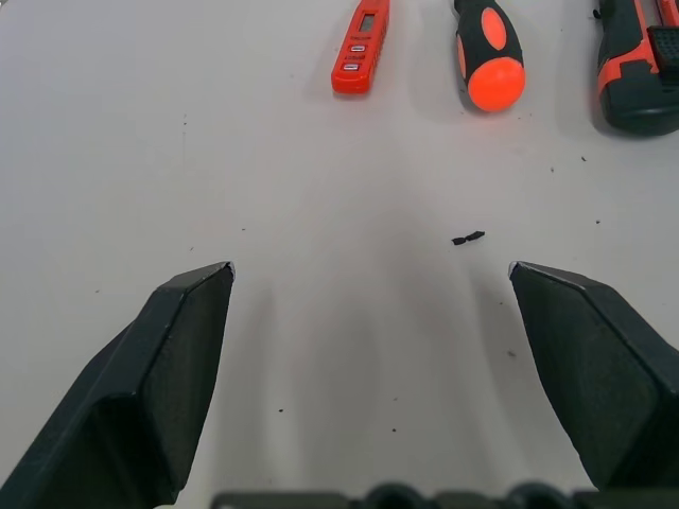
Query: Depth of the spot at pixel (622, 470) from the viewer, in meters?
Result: 0.065 meters
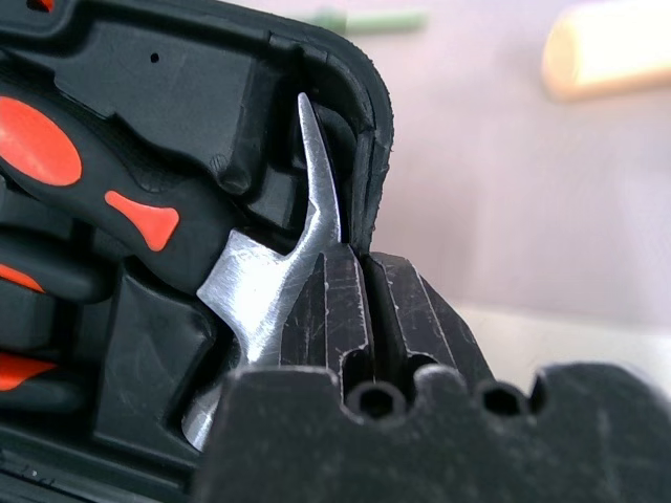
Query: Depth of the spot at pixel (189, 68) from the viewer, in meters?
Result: 0.112 meters
